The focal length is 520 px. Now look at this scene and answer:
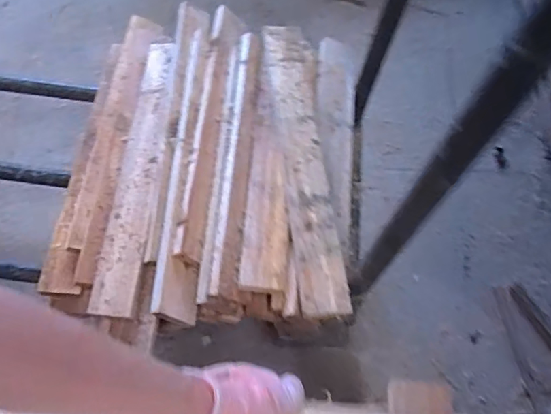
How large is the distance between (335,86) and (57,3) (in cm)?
84.9

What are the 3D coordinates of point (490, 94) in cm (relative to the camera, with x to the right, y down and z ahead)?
(14.0, -7.3, 33.7)

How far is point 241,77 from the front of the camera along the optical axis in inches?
33.16

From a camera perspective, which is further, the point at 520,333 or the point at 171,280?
the point at 520,333

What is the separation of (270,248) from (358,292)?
0.136 metres

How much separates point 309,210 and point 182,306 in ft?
0.720

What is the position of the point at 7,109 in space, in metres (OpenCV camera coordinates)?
(-0.595, -0.217, 1.146)

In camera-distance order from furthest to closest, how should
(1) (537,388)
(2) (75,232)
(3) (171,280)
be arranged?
1. (1) (537,388)
2. (2) (75,232)
3. (3) (171,280)

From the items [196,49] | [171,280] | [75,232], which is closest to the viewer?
[171,280]

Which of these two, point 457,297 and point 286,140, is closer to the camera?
point 286,140

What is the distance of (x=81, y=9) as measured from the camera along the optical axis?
4.266ft

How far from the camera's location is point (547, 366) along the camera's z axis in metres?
1.006

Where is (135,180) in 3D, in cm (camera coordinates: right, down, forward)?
(-21.4, -4.0, 79.3)

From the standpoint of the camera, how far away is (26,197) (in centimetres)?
108.0

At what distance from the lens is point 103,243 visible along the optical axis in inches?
29.47

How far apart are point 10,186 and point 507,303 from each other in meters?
1.048

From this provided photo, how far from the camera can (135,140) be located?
828mm

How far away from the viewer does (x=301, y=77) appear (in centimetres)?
84.3

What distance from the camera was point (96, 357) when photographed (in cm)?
32.1

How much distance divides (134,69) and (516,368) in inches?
35.78

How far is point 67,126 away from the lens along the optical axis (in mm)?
1150

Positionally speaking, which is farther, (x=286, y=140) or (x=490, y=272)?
(x=490, y=272)

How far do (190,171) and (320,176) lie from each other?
0.191 metres
